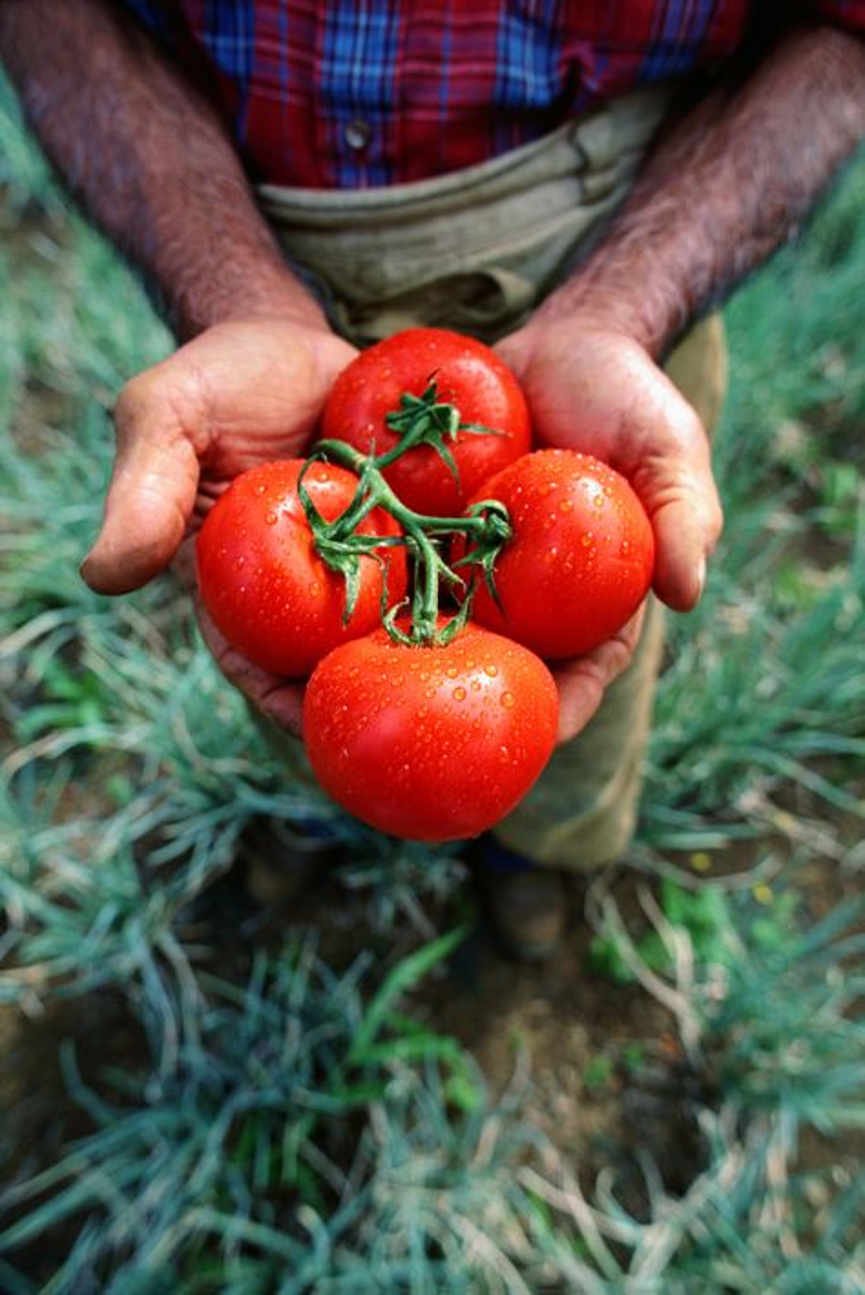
<question>What is the depth value of the cluster of tomatoes @ x=391, y=566, in mm? Just the number.</question>
<answer>514</answer>
<question>Ignore everything else; how wide is the cluster of tomatoes @ x=391, y=566, in mm? Just the number.</question>
<answer>137</answer>
<question>Is the red tomato @ x=429, y=732 more than 50 mm in width?</question>
<answer>yep</answer>
<question>Depth to the red tomato @ x=429, y=732, please. In mm, please. Just the number.</question>
<answer>471</answer>
